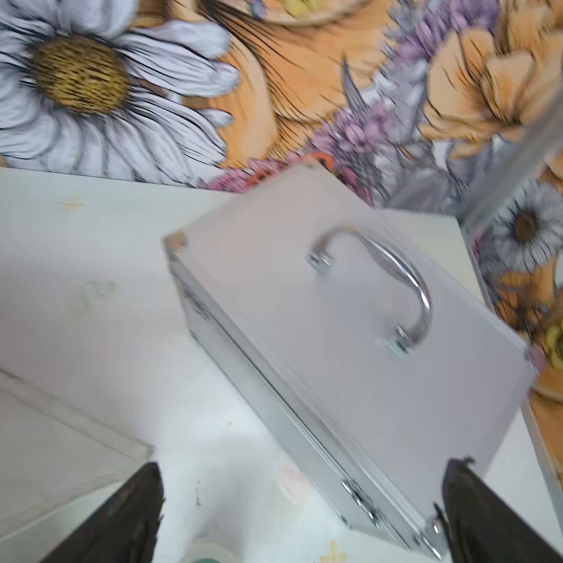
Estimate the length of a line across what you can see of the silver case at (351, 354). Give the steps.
Real size ≈ 23.8 cm
Edge pixels: (203, 215), (461, 458)
Size in pixels = sqrt((461 - 203)^2 + (458 - 215)^2) = 354 px
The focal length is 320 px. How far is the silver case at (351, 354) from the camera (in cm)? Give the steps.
Distance = focal length * real size / size in pixels = 320 * 23.8 / 354 = 21.5 cm
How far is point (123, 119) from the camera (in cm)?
39.0
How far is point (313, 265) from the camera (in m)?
0.24
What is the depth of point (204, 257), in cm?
23.1
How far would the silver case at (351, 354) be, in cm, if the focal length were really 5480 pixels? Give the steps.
Distance = focal length * real size / size in pixels = 5480 * 23.8 / 354 = 368.4 cm
